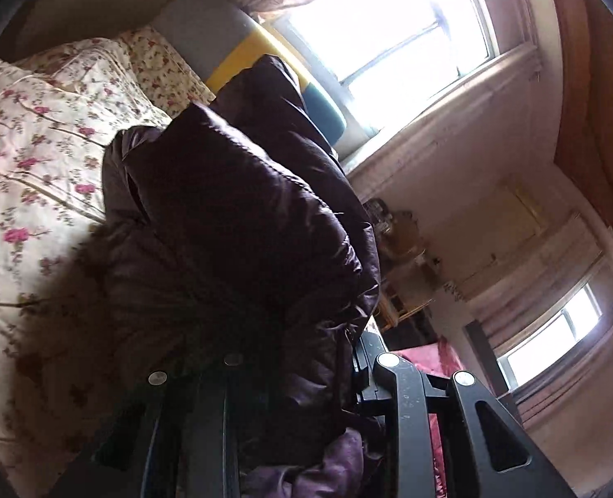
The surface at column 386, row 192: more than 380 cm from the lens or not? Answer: Nope.
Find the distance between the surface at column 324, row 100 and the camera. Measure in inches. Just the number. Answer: 44.4
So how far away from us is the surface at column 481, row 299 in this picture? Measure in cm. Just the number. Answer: 233.0
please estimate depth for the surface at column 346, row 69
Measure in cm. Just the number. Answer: 126.1
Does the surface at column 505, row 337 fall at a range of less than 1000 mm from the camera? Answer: Nope.
